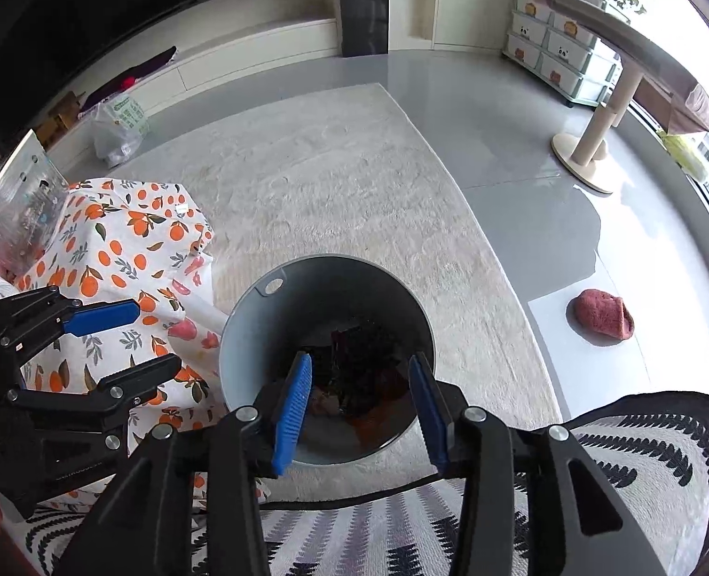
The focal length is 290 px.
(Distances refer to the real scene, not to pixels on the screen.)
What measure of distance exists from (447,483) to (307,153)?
877 millimetres

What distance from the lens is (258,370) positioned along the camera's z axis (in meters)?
0.371

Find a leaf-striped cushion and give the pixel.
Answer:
(407, 540)

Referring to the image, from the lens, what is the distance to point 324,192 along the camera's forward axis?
2.386 feet

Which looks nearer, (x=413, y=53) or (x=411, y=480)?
(x=411, y=480)

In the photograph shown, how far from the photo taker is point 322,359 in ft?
1.629

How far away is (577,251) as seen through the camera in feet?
2.095

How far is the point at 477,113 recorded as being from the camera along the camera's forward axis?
0.927 meters

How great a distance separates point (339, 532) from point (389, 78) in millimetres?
1490

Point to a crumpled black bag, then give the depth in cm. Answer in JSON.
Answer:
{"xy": [364, 366], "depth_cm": 45.5}

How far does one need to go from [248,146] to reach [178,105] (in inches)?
33.97

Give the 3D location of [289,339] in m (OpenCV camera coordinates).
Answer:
(-0.109, 0.087, 0.477)

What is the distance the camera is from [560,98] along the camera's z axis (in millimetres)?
1065

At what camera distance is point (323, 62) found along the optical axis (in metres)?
1.195

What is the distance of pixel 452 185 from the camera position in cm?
72.7

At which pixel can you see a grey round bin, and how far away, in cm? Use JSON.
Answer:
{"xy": [244, 343], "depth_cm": 32.6}

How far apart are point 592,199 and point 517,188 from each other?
345 millimetres

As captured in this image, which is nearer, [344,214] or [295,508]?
[295,508]

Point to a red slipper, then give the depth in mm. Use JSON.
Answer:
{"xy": [601, 314], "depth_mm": 502}

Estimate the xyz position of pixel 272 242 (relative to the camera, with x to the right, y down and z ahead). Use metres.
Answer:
(-0.195, -0.108, 0.668)
